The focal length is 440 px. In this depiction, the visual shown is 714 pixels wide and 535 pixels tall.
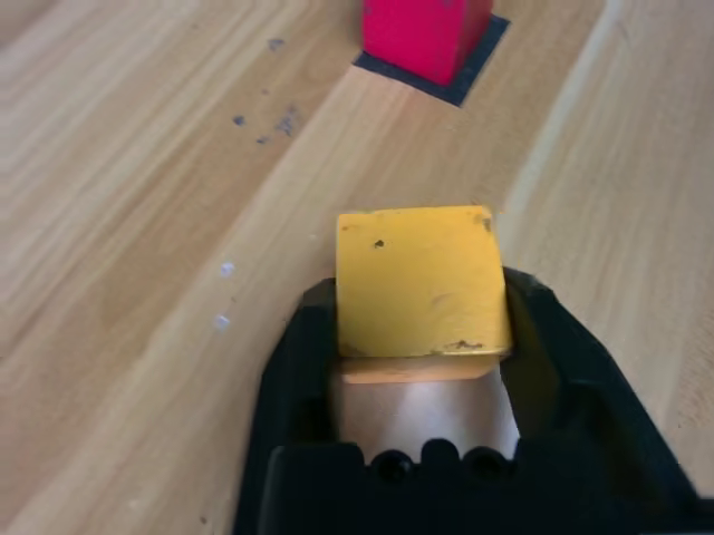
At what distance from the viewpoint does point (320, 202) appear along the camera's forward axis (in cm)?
15.8

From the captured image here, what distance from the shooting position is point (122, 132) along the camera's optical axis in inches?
6.72

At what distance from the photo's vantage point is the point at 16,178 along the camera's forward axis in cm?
16.3

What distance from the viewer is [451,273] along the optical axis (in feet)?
0.33

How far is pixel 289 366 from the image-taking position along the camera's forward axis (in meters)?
0.09

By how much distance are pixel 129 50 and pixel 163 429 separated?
15.7 cm

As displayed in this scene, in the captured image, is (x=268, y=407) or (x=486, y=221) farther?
(x=486, y=221)

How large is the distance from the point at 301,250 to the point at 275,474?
0.318 ft

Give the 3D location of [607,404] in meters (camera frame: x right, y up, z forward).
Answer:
(0.042, -0.023, 0.073)

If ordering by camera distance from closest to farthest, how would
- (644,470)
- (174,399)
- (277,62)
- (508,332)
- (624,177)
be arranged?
(644,470)
(508,332)
(174,399)
(624,177)
(277,62)

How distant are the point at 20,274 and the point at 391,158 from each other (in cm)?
13.5

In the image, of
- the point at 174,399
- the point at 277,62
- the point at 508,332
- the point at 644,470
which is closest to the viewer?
the point at 644,470

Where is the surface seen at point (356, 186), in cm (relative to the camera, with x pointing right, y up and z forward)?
(-0.1, 2.9, 16.0)

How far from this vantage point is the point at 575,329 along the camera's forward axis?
0.09 metres

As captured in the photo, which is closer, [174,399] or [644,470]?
[644,470]

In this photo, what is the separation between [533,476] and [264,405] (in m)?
0.05

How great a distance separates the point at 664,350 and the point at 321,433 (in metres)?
0.12

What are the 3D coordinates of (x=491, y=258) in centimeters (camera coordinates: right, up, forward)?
(3.1, 0.2, 10.2)

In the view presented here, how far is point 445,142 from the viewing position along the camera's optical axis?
0.546ft

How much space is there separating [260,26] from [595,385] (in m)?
0.19

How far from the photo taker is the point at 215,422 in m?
0.13

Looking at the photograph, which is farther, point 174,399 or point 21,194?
point 21,194

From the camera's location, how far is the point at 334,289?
0.11m
